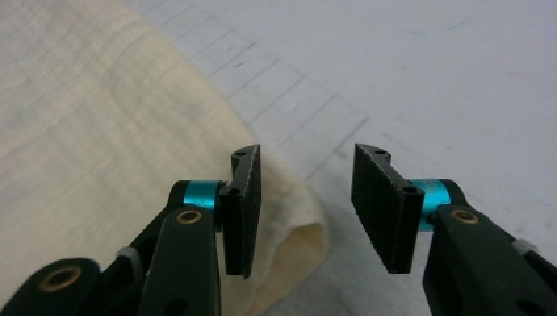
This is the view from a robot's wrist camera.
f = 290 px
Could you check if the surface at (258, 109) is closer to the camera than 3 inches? No
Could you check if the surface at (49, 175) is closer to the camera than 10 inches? Yes
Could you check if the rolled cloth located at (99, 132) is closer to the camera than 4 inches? No
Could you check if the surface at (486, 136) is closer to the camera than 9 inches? Yes
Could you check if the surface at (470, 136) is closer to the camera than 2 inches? No
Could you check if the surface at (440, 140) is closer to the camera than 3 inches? No
